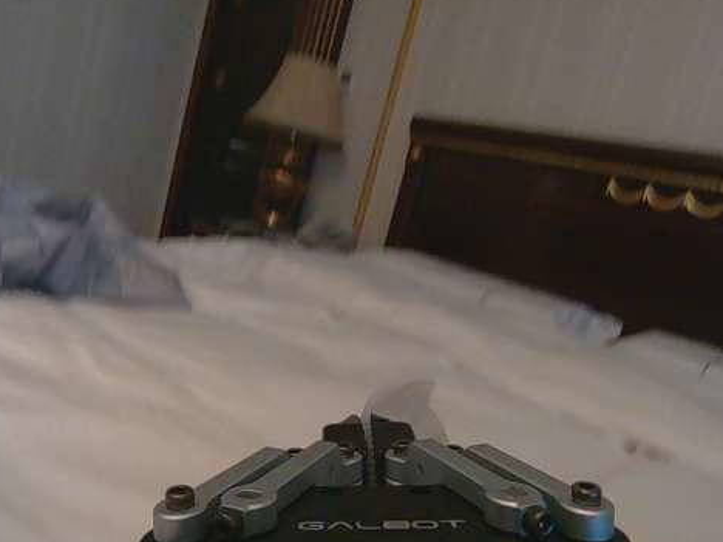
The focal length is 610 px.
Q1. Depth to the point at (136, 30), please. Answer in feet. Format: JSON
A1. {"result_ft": 10.8}

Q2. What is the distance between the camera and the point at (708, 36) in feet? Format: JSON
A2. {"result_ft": 6.1}

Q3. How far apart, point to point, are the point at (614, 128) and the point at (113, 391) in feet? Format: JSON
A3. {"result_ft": 6.2}

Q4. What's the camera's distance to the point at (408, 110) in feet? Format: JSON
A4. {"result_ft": 8.3}

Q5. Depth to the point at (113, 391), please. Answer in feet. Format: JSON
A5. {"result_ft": 1.7}

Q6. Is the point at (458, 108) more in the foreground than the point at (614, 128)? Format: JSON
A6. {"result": false}

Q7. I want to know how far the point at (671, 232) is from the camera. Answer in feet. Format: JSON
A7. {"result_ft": 5.9}

